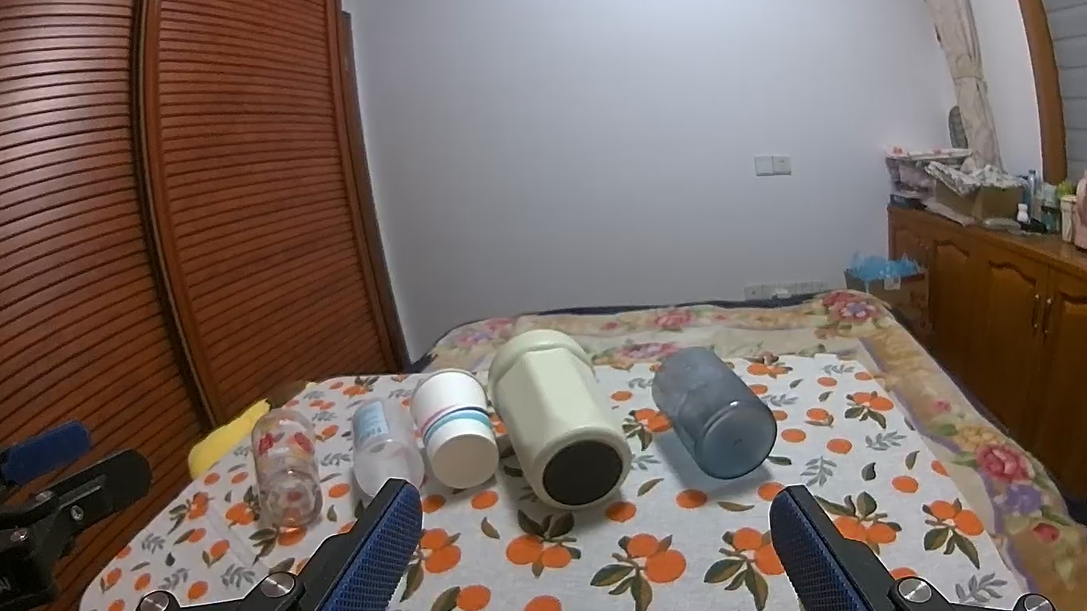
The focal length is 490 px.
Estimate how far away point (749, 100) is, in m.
1.928
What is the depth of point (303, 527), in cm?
31.0
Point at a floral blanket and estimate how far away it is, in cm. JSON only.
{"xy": [1004, 461], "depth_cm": 58.4}
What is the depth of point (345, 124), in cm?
118.7
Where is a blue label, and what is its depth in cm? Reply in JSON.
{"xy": [373, 421], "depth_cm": 35.1}
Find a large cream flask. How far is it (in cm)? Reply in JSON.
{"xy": [557, 424], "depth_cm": 29.8}
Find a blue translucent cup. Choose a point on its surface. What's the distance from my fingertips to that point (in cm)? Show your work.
Where the fingertips would meet: pixel (599, 486), depth ≈ 12.9 cm
Blue translucent cup: pixel (713, 413), depth ≈ 31.7 cm
Forward = object depth - fingertip depth = 31.7 - 12.9 = 18.8 cm
Right of the fingertips ≈ 7.7 cm
Down from the fingertips ≈ 0.5 cm
Total distance = √(forward² + right² + down²) = √(18.8² + 7.7² + 0.5²) = 20.3 cm
